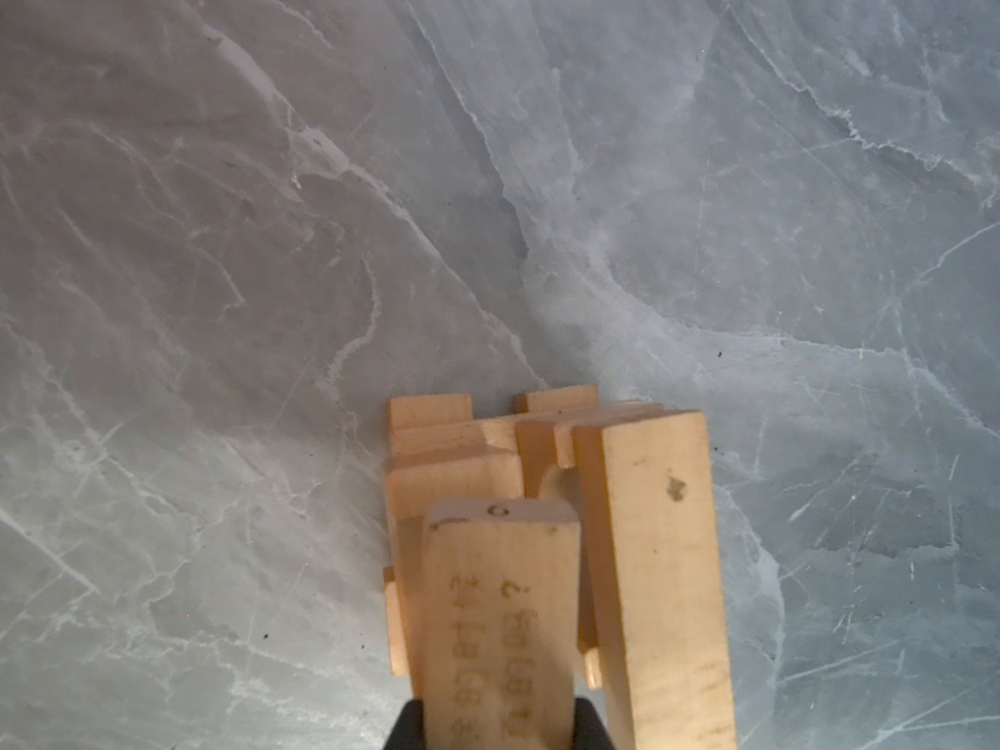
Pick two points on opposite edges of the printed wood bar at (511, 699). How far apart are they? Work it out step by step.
Physical size: about 2.4 cm
Edge pixels: (423, 698), (573, 701)
Size in the image = sqrt((573 - 423)^2 + (701 - 698)^2) = 150 px
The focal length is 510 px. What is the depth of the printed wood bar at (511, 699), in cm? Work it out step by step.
Distance from the camera = focal length * physical size / size in the image = 510 * 2.4 / 150 = 8.2 cm
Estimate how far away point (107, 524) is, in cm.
14.3
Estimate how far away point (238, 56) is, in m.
0.147
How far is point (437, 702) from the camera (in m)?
0.081
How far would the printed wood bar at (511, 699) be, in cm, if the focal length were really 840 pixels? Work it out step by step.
Distance from the camera = focal length * physical size / size in the image = 840 * 2.4 / 150 = 13.4 cm
